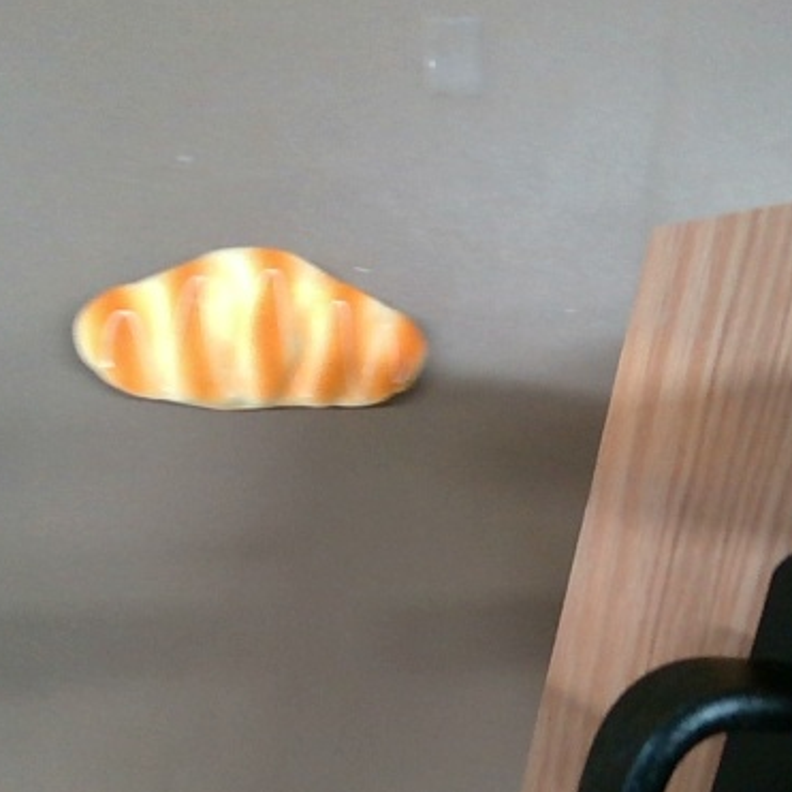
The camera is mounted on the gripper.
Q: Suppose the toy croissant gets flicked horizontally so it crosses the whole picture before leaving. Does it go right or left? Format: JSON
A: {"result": "right"}
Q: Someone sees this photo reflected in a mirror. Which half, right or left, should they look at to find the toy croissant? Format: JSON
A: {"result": "right"}
